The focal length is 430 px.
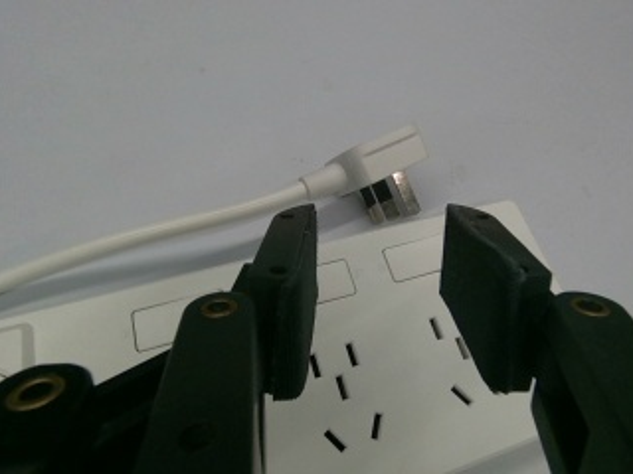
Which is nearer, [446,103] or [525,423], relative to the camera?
[525,423]

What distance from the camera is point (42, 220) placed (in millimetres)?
184

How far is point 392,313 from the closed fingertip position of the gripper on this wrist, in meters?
0.04

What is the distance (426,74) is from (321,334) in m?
0.16

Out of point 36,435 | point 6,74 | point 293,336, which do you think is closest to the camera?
point 36,435

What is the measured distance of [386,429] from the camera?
0.430ft

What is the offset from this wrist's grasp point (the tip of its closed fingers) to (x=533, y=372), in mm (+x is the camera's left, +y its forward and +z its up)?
(-22, -35, -18)

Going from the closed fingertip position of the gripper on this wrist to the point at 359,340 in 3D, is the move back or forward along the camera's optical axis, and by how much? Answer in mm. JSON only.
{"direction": "forward", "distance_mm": 30}

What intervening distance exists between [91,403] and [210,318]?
2.0cm

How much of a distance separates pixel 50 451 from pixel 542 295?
78 mm

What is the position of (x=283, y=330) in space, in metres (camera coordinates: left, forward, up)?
(0.006, 0.080, -0.017)

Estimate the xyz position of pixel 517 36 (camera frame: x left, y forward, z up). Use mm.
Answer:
(-120, 247, 120)

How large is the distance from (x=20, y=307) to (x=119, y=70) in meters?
0.12

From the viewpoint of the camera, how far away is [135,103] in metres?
0.21

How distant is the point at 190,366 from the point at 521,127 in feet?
0.70

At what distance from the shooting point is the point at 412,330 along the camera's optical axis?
0.14 m

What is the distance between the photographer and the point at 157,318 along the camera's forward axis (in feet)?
0.47

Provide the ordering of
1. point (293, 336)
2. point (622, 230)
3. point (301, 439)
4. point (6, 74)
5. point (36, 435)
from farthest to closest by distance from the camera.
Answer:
1. point (6, 74)
2. point (622, 230)
3. point (301, 439)
4. point (293, 336)
5. point (36, 435)

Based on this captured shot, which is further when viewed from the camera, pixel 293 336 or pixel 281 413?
pixel 281 413

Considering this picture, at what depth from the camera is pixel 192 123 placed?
0.682 ft

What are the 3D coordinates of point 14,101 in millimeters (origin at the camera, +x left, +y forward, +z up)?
(137, 208, 62)

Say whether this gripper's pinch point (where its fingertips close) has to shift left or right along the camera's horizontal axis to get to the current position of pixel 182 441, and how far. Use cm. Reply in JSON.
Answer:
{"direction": "left", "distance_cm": 3.5}

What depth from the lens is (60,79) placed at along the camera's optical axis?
8.44 inches

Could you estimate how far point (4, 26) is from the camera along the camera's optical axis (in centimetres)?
22.7

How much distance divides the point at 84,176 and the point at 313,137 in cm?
10.2

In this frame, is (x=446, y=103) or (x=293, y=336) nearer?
(x=293, y=336)

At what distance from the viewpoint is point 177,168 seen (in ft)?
0.65
